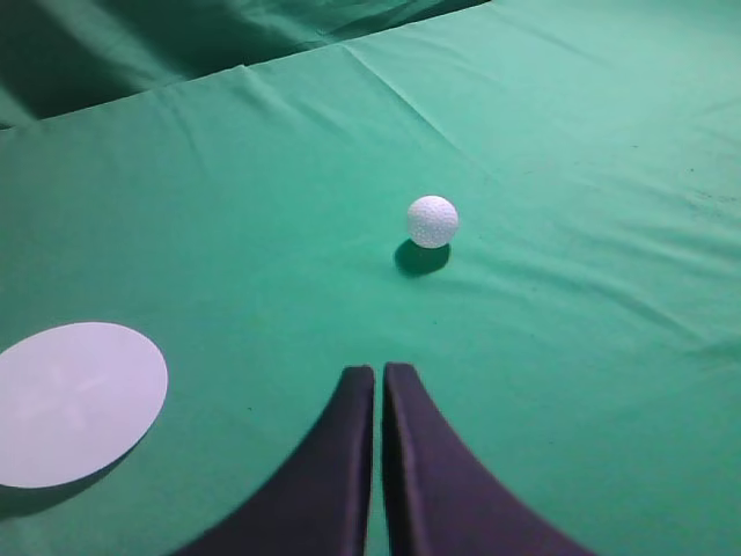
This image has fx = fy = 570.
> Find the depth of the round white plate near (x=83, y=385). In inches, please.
14.4 in.
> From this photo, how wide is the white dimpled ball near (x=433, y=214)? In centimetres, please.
3.7 cm.
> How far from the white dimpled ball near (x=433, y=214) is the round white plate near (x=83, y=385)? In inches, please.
10.2 in.
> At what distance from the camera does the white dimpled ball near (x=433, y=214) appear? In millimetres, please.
417 mm.
